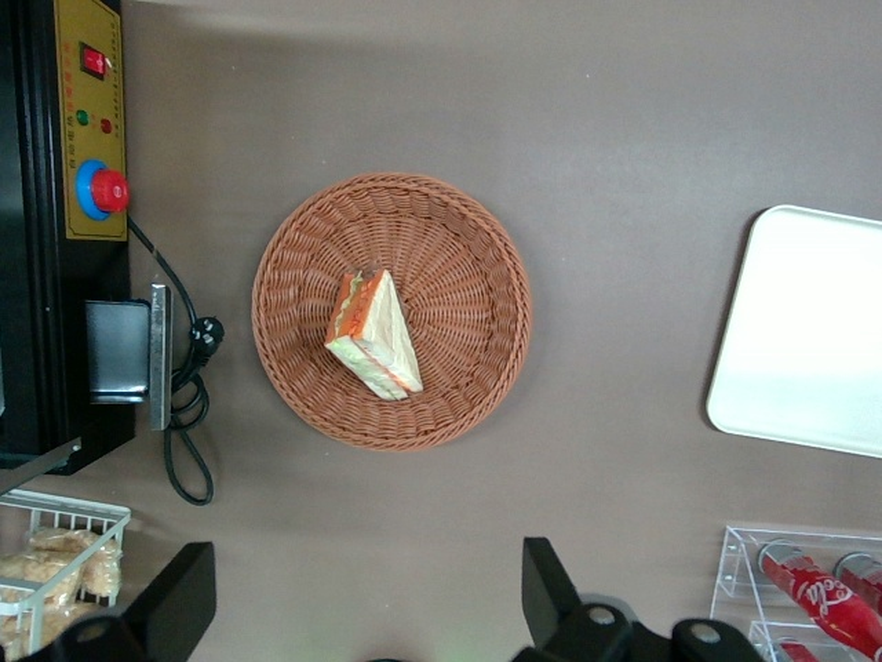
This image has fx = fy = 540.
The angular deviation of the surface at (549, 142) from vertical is 90°.
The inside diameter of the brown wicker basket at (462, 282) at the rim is 0.273 m.
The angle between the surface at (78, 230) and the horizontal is 89°.
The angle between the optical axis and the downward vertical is 8°.
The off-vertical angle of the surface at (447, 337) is 89°.
